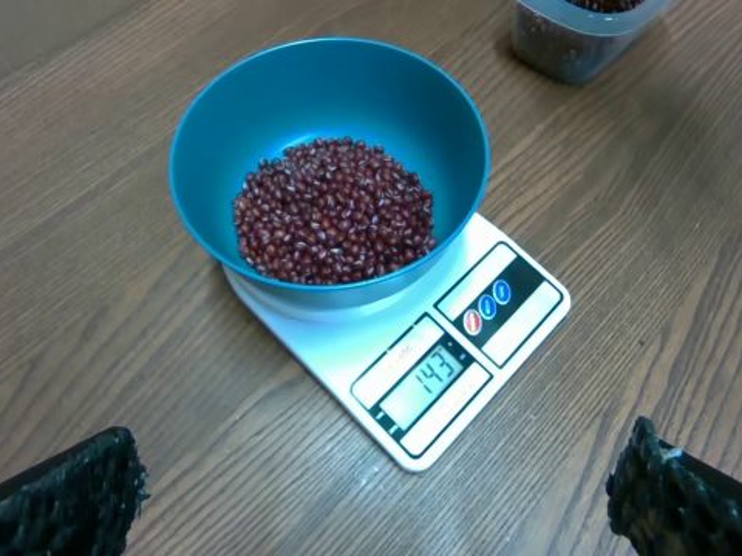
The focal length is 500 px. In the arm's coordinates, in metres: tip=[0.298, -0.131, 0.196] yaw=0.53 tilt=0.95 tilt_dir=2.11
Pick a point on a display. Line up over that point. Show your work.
Display: at (438, 369)
Spot straight below the gripper: (386, 516)
Error right in the picture ≈ 0.029 m
Error up in the picture ≈ 0.078 m
Picture right, in the arm's axes = (cos(yaw), sin(yaw)) = (cos(0.53), sin(0.53)) = (0.863, 0.506)
Picture up, in the arm's axes = (-sin(yaw), cos(yaw)) = (-0.506, 0.863)
Move = error right × picture right + error up × picture up = 0.029 × (0.863, 0.506) + 0.078 × (-0.506, 0.863) = (-0.014, 0.082) m
Goal = tip + move = (0.298, -0.131) + (-0.014, 0.082) = (0.284, -0.049) m
Length of the move = √((-0.014)² + 0.082²) = 0.083 m
Lined up before the move (within 0.02 m)? 0.083 ≥ 0.02, so no
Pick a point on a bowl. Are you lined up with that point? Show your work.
Bowl: at (320, 87)
Spot straight below the gripper: (386, 516)
Error right in the picture ≈ -0.044 m
Error up in the picture ≈ 0.244 m
Picture right, in the arm's axes = (cos(yaw), sin(yaw)) = (cos(0.53), sin(0.53)) = (0.863, 0.506)
Picture up, in the arm's axes = (-sin(yaw), cos(yaw)) = (-0.506, 0.863)
Move = error right × picture right + error up × picture up = -0.044 × (0.863, 0.506) + 0.244 × (-0.506, 0.863) = (-0.161, 0.188) m
Goal = tip + move = (0.298, -0.131) + (-0.161, 0.188) = (0.137, 0.057) m
Length of the move = √((-0.161)² + 0.188²) = 0.248 m
Lined up (within 0.02 m)? 0.248 ≥ 0.02, so no
